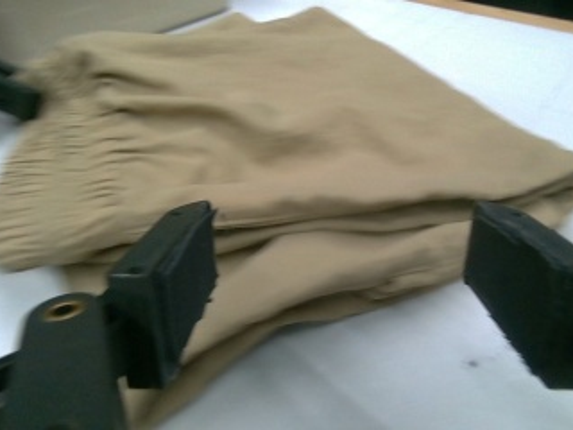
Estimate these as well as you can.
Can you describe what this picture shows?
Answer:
A tan cloth item with a gathered edge lies folded and creased on a white surface, with black gripper parts in front of it.
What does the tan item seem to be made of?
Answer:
It seems to be made of soft woven fabric.
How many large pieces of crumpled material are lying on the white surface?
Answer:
One
Quick one: depth of the garment at (289, 115)? A rough figure will do.
Answer:
9in.
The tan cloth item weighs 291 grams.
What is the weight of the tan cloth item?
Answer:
291 grams
Does the spot at (335, 300) lie beyond 3in of the camera? (Y/N)
Answer:
Y
